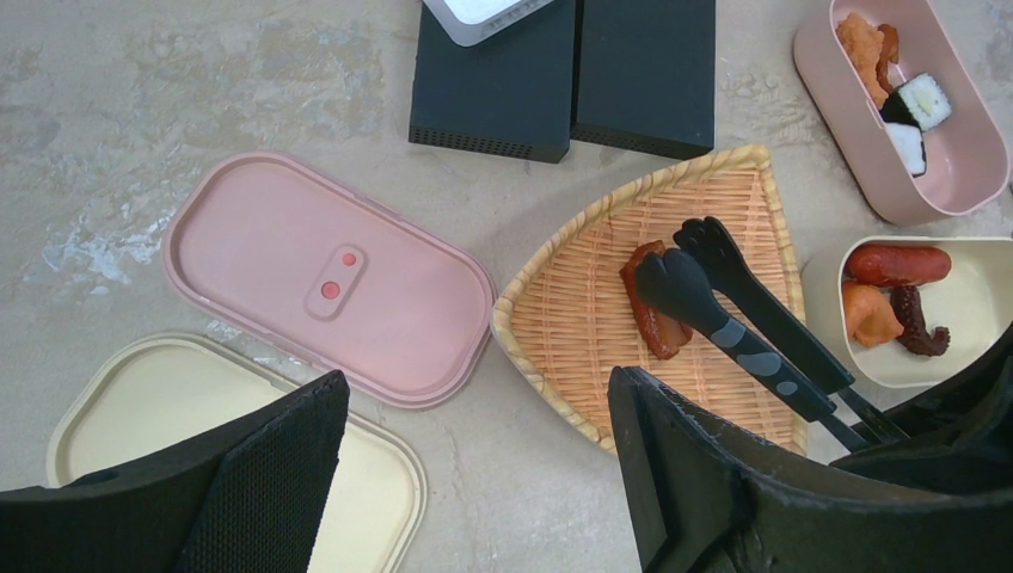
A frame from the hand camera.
Question: Would the left arm have the shorter reach to the food at (880, 265), if arms stood at the photo's left and right edges?
Answer: no

Question: After a horizontal flip of the picture, would the pink lid at (296, 259) sit further to the left or right than the food at (880, 265)?
Answer: right

